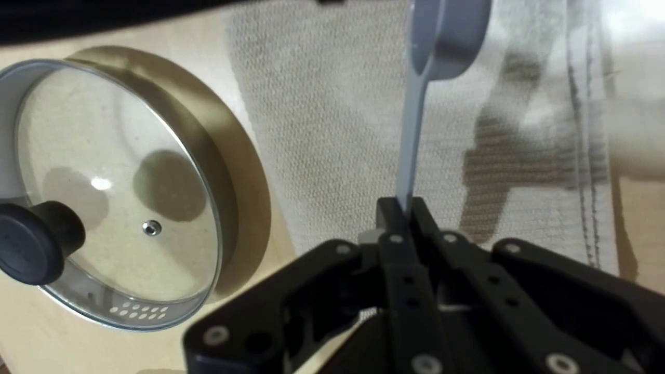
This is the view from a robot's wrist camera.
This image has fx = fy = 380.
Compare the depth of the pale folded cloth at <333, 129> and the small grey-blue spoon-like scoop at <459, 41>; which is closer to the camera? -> The small grey-blue spoon-like scoop.
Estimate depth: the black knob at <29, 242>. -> 0.211 m.
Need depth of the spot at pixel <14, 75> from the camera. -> 0.240 m.
